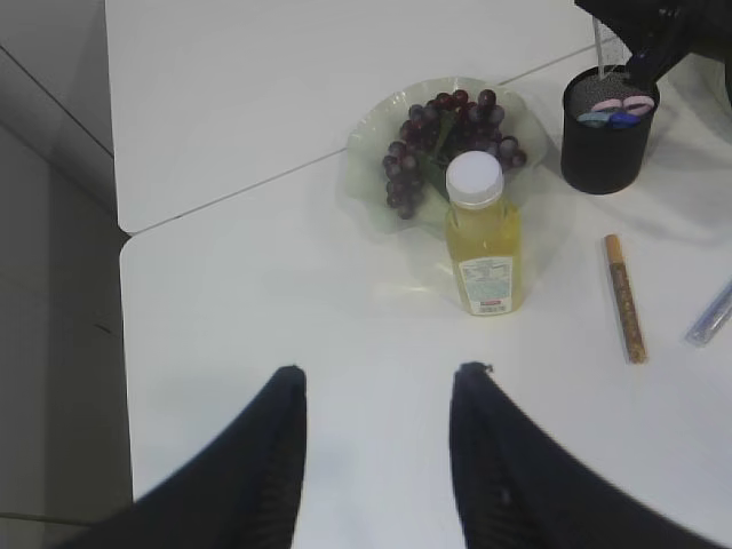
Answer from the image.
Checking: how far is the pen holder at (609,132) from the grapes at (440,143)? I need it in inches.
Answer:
roughly 6.6 in
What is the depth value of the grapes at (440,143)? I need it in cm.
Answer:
roughly 60.3 cm
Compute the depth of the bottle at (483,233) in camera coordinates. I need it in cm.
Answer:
roughly 43.9 cm
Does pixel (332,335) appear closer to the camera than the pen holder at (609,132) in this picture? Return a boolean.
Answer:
false
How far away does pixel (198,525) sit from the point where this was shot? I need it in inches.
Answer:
roughly 2.6 in
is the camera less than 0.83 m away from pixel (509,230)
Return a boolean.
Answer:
true
